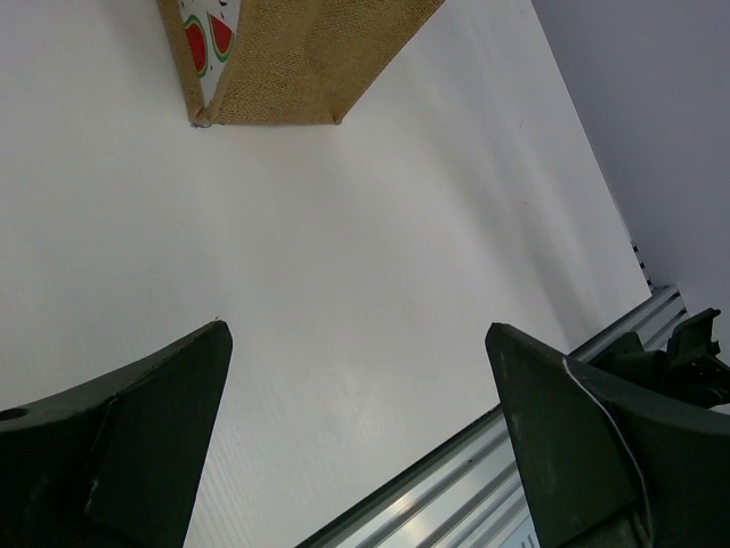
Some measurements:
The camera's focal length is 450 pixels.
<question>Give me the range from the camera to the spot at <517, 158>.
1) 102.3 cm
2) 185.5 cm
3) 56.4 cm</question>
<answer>3</answer>
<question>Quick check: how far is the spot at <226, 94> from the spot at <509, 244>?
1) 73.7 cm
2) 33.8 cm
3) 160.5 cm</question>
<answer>2</answer>
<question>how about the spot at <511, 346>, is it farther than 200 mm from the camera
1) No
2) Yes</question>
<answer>1</answer>
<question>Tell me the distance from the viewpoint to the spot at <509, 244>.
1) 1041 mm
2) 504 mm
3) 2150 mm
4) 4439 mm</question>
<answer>2</answer>
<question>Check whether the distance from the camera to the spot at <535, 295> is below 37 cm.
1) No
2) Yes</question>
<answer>1</answer>
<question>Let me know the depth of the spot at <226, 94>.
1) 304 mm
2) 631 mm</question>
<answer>1</answer>
